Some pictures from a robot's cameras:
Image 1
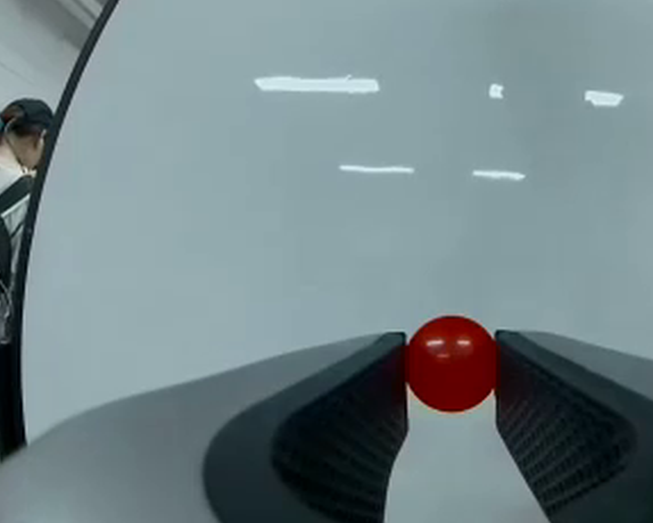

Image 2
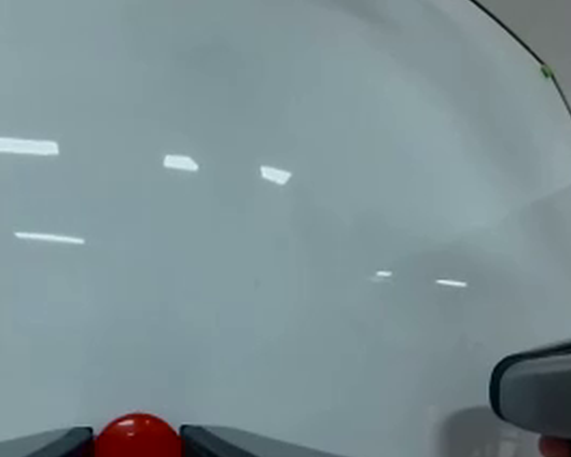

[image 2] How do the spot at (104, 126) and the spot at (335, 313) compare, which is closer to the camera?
the spot at (104, 126)
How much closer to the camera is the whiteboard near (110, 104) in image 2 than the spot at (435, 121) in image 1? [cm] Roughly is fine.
9 centimetres
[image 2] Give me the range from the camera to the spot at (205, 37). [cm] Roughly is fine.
about 17 centimetres
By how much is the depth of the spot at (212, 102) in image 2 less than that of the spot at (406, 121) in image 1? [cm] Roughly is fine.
7 centimetres
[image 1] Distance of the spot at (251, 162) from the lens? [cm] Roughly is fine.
about 26 centimetres
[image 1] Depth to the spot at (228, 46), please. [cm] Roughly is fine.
about 27 centimetres
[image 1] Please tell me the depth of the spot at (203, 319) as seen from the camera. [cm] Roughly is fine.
about 26 centimetres
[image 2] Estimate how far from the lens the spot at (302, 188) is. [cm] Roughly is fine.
about 16 centimetres
